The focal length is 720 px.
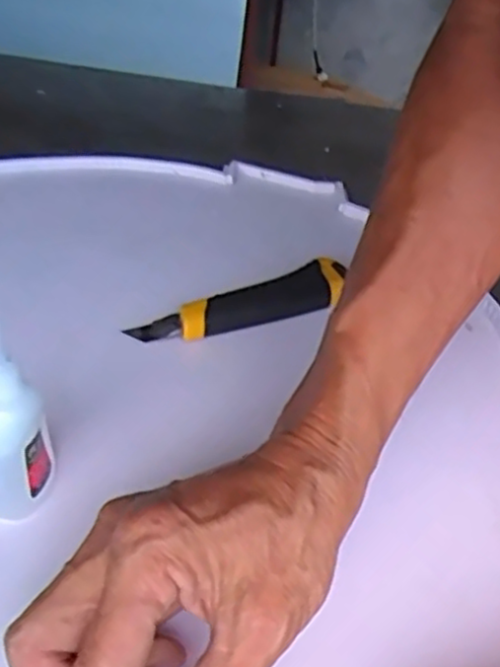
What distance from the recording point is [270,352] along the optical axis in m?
0.453

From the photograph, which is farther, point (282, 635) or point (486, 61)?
point (486, 61)

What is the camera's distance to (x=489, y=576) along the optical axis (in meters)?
0.334

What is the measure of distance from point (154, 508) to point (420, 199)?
0.565ft

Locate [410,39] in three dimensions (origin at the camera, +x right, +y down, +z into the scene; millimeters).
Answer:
(459, -838, 2045)

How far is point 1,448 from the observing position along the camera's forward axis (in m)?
0.309

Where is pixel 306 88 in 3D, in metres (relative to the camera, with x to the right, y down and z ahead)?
(0.154, -0.676, 1.975)

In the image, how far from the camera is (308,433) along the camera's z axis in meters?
0.277

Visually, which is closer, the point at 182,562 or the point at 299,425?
the point at 182,562

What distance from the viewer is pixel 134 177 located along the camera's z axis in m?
0.643

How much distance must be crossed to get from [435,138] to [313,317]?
0.171 m

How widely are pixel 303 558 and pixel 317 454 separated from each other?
3.8 centimetres

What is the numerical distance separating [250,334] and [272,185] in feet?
0.754

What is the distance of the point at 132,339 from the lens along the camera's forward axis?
1.433ft

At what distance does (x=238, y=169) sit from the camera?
649 millimetres

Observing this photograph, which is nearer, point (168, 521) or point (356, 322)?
point (168, 521)

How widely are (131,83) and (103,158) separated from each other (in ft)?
0.773

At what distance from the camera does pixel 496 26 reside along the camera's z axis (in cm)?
32.1

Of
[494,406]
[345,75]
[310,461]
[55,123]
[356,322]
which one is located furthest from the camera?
[345,75]

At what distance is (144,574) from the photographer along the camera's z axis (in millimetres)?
232

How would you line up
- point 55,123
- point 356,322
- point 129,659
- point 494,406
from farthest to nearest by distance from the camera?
1. point 55,123
2. point 494,406
3. point 356,322
4. point 129,659

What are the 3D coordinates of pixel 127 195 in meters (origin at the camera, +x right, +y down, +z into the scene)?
(-0.108, -0.121, 0.629)

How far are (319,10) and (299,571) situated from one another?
1890 millimetres
